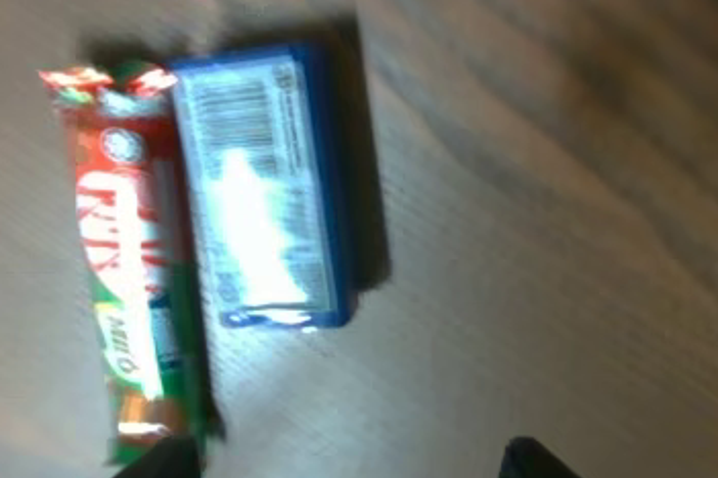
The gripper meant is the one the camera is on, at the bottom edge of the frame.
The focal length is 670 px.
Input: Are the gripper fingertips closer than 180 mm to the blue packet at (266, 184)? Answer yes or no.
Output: Yes
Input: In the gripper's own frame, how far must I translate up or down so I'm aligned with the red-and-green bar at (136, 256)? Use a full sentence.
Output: The TCP, moving up or down in gripper coordinates to center on the red-and-green bar at (136, 256), needs to go 21 mm down.
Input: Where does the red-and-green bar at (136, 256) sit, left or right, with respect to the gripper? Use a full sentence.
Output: From the hand's current position, the red-and-green bar at (136, 256) is to the left.
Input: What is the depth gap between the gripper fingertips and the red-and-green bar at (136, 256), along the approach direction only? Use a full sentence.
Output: The axial distance from the jaws to the red-and-green bar at (136, 256) is 105 mm.
